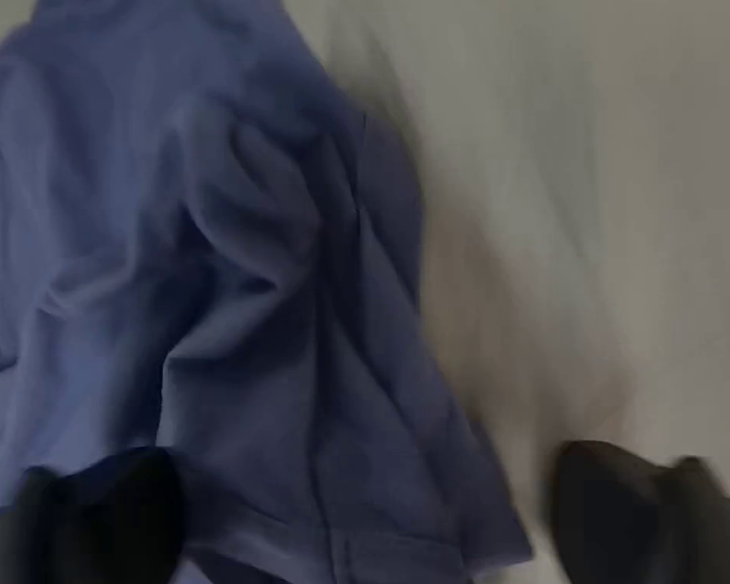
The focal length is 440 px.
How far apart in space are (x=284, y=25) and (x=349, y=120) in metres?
0.05

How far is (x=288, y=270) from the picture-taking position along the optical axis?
11.5cm

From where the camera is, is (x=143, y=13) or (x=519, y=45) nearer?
(x=519, y=45)

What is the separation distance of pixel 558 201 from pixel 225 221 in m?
0.09

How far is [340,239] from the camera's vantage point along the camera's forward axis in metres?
0.12

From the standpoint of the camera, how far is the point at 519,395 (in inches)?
3.97

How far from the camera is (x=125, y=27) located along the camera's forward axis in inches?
6.33

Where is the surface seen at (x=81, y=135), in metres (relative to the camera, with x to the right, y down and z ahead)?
(-0.124, -0.066, 0.158)

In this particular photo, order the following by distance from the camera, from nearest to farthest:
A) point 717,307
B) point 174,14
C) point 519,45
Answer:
1. point 717,307
2. point 519,45
3. point 174,14

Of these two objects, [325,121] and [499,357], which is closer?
[499,357]

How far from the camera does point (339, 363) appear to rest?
11.5cm

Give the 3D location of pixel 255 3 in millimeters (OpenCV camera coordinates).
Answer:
(-42, -109, 140)

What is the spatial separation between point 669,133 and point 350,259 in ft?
0.31

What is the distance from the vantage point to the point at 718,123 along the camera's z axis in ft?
0.29

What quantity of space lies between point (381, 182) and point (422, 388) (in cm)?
5.7

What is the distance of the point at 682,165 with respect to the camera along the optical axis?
9.2cm

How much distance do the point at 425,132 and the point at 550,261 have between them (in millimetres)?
49

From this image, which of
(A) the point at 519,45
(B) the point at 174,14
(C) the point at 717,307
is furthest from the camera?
(B) the point at 174,14

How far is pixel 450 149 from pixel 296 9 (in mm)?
84

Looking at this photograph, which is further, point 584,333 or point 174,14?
point 174,14

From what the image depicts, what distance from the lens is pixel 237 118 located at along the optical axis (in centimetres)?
13.0

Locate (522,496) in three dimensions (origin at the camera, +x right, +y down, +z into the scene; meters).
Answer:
(0.039, 0.051, 0.098)

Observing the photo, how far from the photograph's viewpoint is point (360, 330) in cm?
11.7
